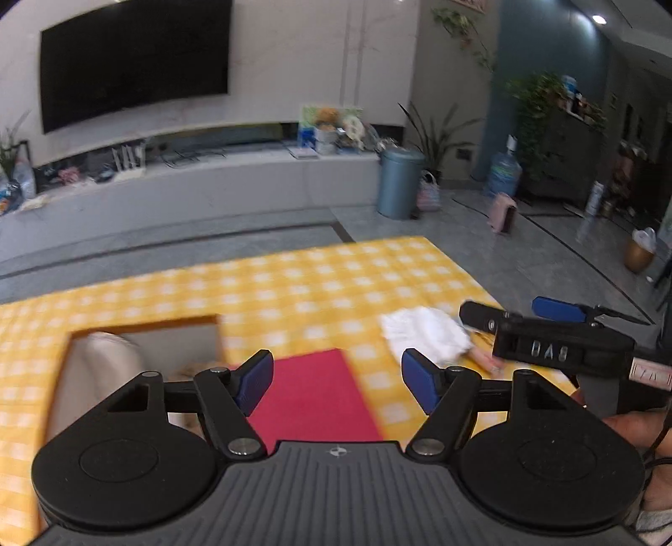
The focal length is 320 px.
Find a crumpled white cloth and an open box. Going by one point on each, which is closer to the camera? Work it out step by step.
Crumpled white cloth: at (424, 332), depth ≈ 44.8 cm
Open box: at (143, 332), depth ≈ 32.8 cm
Depths: 32.8 < 44.8
Closer: open box
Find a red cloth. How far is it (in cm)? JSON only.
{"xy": [315, 399], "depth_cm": 25.9}
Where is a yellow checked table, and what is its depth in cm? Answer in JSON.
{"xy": [294, 286], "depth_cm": 55.8}
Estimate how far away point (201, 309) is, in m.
0.49
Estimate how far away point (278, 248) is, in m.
1.41
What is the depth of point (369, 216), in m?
1.74
